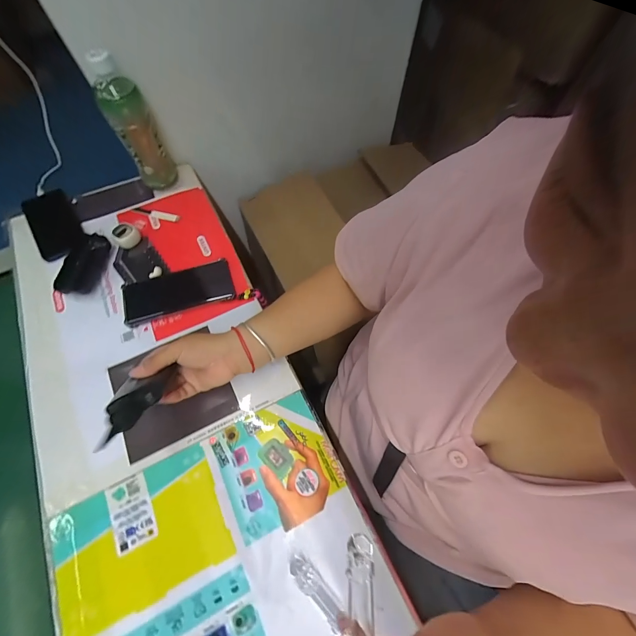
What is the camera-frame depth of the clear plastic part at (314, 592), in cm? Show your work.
Opposite edges: (289, 556), (340, 630)
Actual size across the view ≈ 9.5 cm
Size in the image = √((340 - 289)² + (630 - 556)²) = 90 px
Focal length ≈ 310 px
Distance = focal length · actual size / size in the image = 310 · 9.5 / 90 = 32.7 cm
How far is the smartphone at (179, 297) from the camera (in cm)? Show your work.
Opposite edges: (124, 308), (232, 277)
Actual size across the view ≈ 17.6 cm
Size in the image = √((232 - 124)² + (308 - 277)²) = 112 px
Distance = focal length · actual size / size in the image = 310 · 17.6 / 112 = 48.7 cm
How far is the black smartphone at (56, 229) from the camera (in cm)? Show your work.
Opposite edges: (42, 194), (67, 254)
Actual size across the view ≈ 11.4 cm
Size in the image = √((67 - 42)² + (254 - 194)²) = 65 px
Distance = focal length · actual size / size in the image = 310 · 11.4 / 65 = 54.4 cm
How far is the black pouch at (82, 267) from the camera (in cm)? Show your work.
Opposite edges: (95, 233), (66, 294)
Actual size across the view ≈ 10.9 cm
Size in the image = √((95 - 66)² + (294 - 233)²) = 68 px
Distance = focal length · actual size / size in the image = 310 · 10.9 / 68 = 49.7 cm
